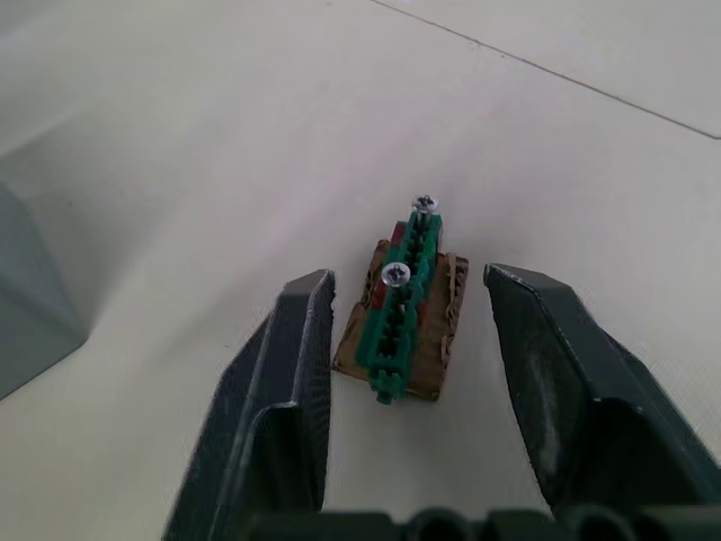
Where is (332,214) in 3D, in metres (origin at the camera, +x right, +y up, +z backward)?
(-0.008, 0.016, -0.139)

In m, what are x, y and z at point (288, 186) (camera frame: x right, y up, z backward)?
(-0.023, 0.026, -0.148)

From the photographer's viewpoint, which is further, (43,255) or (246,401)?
(43,255)

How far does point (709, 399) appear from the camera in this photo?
0.316 ft

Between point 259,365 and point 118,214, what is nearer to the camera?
point 259,365

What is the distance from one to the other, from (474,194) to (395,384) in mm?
68

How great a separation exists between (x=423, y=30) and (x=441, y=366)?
14.7cm

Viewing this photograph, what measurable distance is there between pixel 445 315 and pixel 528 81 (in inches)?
4.05

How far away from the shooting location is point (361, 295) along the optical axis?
0.403 feet

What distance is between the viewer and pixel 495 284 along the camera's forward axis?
3.59 inches

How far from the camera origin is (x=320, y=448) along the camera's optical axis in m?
0.071

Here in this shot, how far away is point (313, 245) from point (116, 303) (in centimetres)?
6.2

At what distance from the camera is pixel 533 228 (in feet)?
0.412

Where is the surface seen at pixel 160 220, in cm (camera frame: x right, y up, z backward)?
(-6.6, 1.5, -14.9)

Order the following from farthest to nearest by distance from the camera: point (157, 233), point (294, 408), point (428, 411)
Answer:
point (157, 233) → point (428, 411) → point (294, 408)

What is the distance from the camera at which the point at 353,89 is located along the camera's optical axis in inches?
6.75

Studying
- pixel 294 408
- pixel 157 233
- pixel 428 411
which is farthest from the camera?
pixel 157 233

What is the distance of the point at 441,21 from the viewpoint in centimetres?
18.8

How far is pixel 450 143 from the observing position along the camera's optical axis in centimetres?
14.9

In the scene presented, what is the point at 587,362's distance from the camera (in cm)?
6.2

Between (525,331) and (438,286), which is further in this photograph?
(438,286)

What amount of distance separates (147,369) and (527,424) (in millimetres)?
98

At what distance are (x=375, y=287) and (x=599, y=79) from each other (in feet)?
0.391
